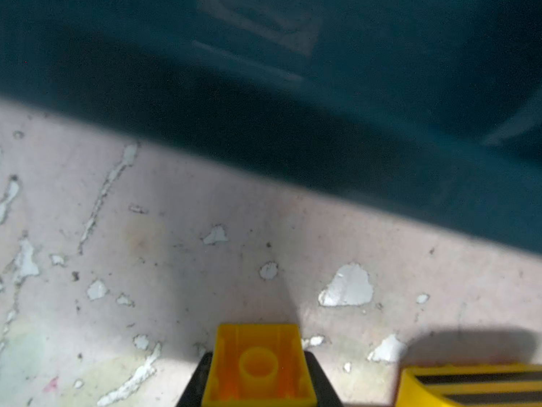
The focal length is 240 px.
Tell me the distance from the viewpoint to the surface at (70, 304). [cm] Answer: approximately 8.3 centimetres
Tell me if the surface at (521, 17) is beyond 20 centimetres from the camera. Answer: no
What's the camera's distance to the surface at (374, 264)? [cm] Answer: approximately 9.3 centimetres
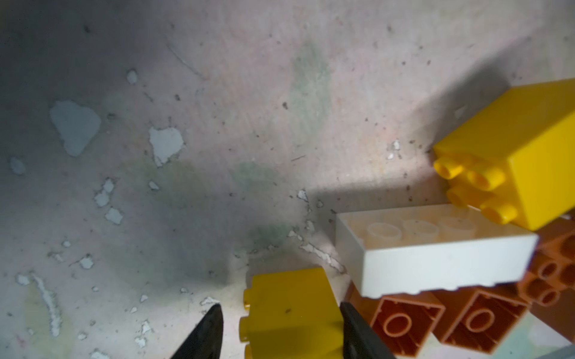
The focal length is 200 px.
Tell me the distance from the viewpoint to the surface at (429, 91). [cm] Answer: approximately 8.5 centimetres
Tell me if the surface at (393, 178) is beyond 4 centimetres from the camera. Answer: yes
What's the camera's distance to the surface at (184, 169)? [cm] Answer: approximately 9.0 centimetres
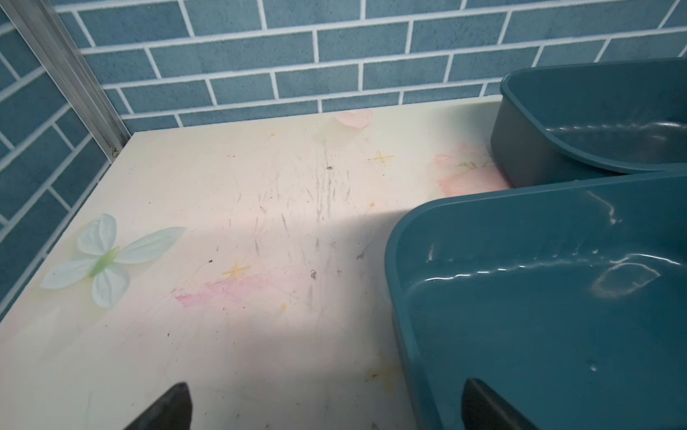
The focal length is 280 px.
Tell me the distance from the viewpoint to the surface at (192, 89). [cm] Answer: approximately 38.7 centimetres
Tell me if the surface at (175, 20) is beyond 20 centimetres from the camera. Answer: yes
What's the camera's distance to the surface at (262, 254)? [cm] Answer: approximately 23.5 centimetres
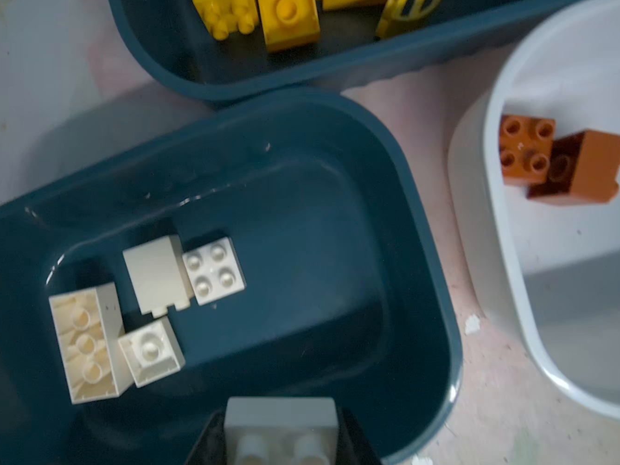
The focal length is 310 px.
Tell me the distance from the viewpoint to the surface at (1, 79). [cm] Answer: approximately 19.7 centimetres
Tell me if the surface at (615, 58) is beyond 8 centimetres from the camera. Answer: yes
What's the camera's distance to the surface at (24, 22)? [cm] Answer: approximately 19.6 centimetres
